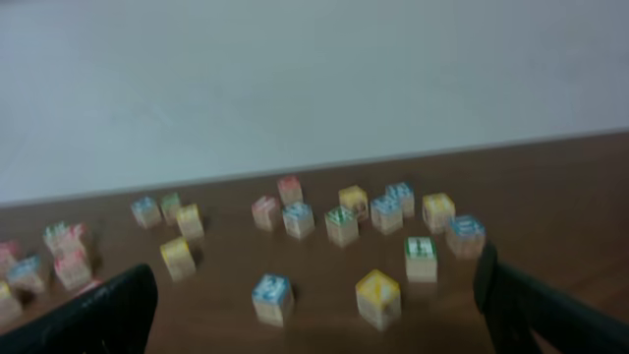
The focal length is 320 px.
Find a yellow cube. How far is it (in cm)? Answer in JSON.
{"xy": [352, 196], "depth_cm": 44.6}
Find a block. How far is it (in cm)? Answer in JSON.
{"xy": [378, 300], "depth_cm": 28.6}
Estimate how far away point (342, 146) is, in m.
0.596
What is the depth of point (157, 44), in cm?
52.5
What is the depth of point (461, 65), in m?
0.526
